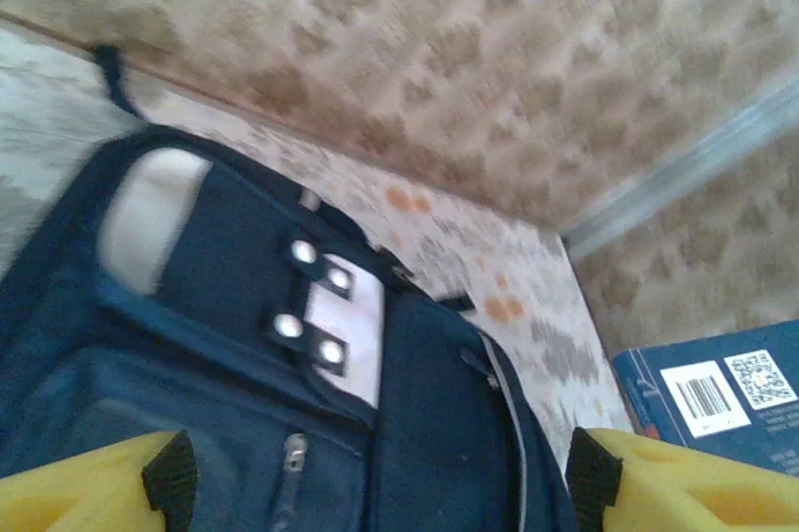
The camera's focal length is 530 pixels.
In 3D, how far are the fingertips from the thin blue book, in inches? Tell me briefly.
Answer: I'd put it at 7.8 inches.
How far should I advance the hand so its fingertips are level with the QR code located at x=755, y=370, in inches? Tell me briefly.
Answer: Something like 4.8 inches.
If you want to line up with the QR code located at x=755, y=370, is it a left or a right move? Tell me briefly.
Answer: right
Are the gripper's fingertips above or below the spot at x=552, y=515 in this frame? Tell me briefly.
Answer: The gripper's fingertips appear above the spot at x=552, y=515 in the frame.
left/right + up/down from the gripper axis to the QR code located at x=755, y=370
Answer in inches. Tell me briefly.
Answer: Go 6.7 inches to the right and 2.9 inches down.
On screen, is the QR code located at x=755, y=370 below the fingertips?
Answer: No.
